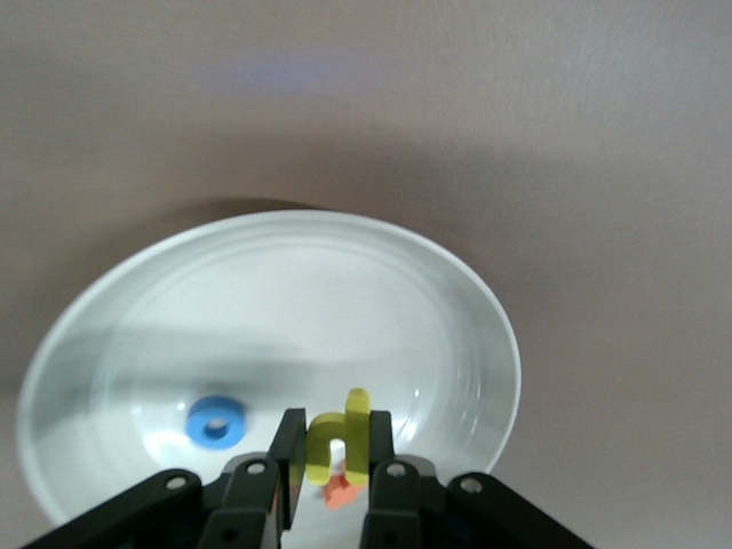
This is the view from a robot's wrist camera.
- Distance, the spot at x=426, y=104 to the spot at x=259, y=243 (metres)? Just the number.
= 0.080
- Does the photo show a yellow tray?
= No.
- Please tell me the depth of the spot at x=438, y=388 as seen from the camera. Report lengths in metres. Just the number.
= 0.216
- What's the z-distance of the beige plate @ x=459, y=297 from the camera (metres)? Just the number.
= 0.188
